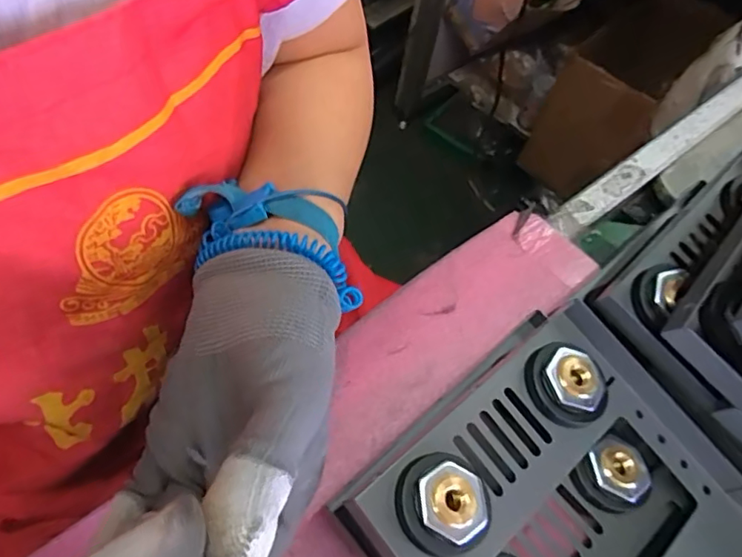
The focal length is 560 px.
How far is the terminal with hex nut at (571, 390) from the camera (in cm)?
25.6
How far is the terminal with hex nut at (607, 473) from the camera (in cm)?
25.9
